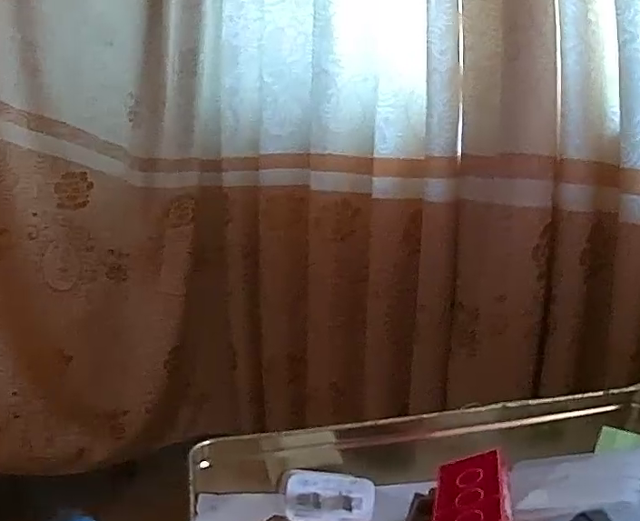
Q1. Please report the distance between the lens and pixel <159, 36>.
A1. 113.4 cm.

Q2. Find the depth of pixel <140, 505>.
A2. 113.8 cm.

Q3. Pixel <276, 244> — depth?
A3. 110.1 cm.

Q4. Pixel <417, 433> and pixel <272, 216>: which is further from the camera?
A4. Pixel <272, 216>.

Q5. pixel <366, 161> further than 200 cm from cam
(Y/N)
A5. N.

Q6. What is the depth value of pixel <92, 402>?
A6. 104.1 cm.

